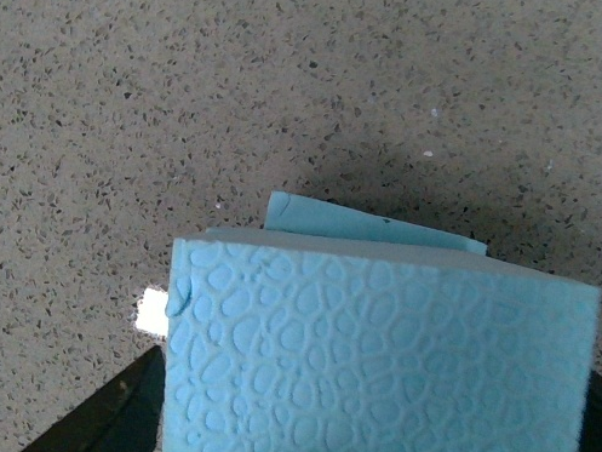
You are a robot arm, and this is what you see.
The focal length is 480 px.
### i need the depth for the surface at (x=445, y=404)
a) 12 centimeters
b) 7 centimeters
b

### I need to know: is the surface at (x=474, y=166) over 8 centimeters from the camera?
a) Yes
b) No
a

### Give the depth of the surface at (x=521, y=162) relative to the camera.
a) 11 centimeters
b) 29 centimeters
c) 18 centimeters
d) 6 centimeters
c

